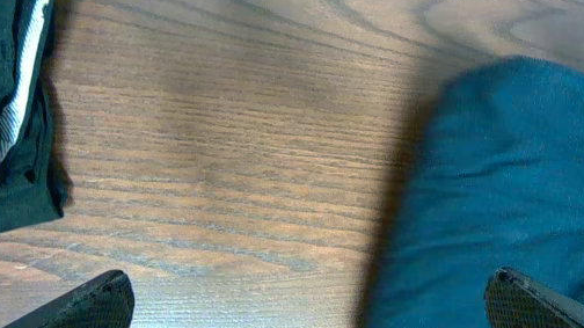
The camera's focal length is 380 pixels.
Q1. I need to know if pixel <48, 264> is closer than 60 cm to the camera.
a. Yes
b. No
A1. a.

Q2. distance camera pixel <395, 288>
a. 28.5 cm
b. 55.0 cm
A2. a.

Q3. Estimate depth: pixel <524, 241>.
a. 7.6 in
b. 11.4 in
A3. b.

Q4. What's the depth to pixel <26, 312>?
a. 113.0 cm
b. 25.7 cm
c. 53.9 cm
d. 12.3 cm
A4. b.

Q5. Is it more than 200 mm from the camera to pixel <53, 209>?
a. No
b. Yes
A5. b.

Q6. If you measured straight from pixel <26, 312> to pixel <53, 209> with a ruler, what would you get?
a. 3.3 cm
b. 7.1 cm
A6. b.

